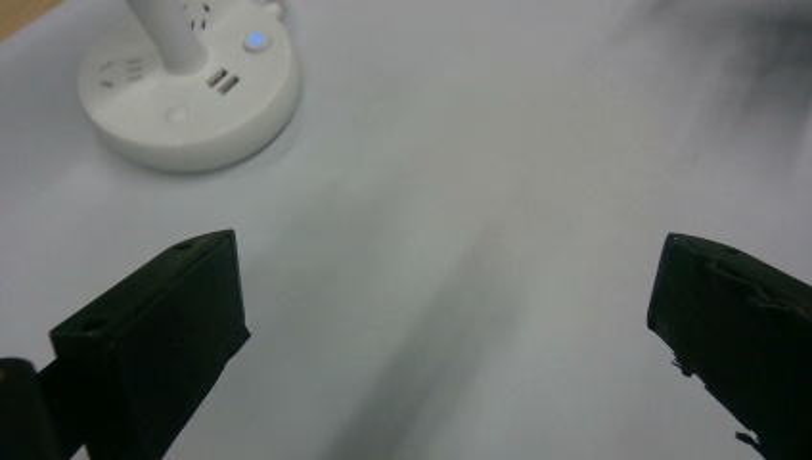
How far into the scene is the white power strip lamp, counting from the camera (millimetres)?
Approx. 222 mm.
